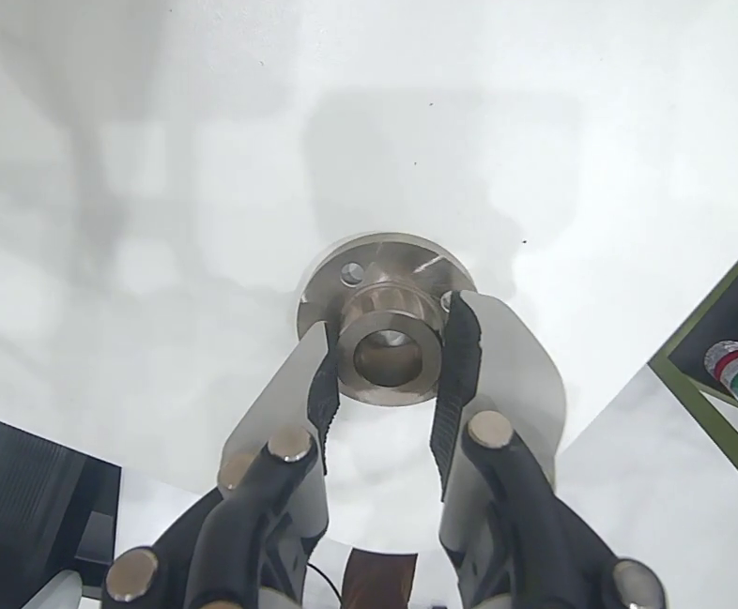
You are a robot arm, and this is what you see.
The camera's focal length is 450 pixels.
Is the flanged metal fitting at 375,271 more than 0.3 meters from where the picture was taken? Reply YES or NO. Answer: NO
Which is farther away in this picture, pixel 735,544 or pixel 629,51? Reply in plain English. Answer: Pixel 735,544, I'd say.
Give the depth of pixel 83,144 relative to the camera. [m] Reply in plain English. Answer: The depth is 0.12 meters.
Depth ordering question: pixel 591,190 in front of pixel 121,335 relative to the camera? Reply YES or NO. Answer: YES
What's the depth to pixel 470,311 in m? Reply in plain English. Answer: Around 0.11 meters.
How far away does pixel 590,591 sit from the point where this was shot in m? Reply in plain English. Answer: Around 0.06 meters.
